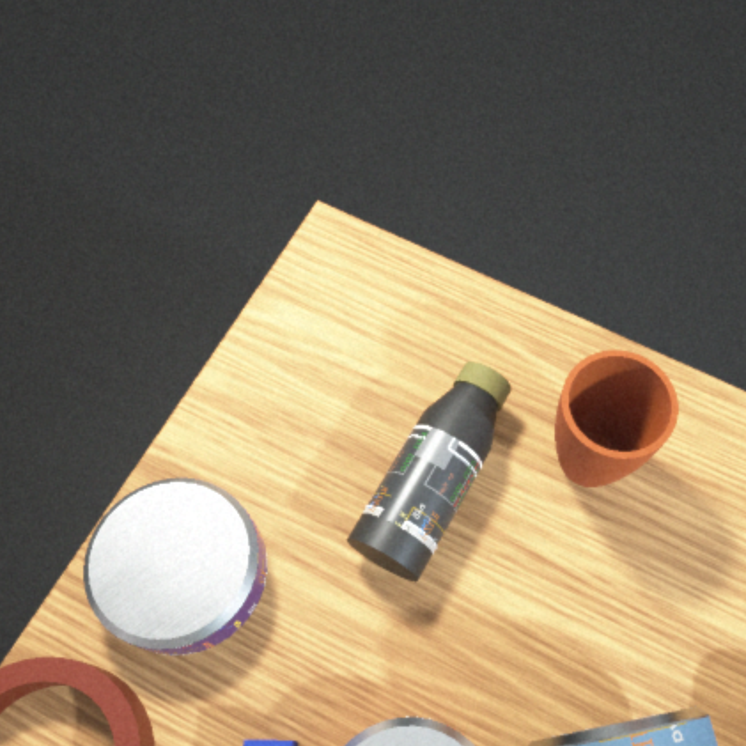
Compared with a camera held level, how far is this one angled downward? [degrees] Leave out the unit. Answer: 65
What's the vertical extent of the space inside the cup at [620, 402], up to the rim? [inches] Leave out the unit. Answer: 3
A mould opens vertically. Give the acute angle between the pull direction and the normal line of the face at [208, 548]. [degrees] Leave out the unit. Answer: 0
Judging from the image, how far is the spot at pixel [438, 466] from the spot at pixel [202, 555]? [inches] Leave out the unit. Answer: 5
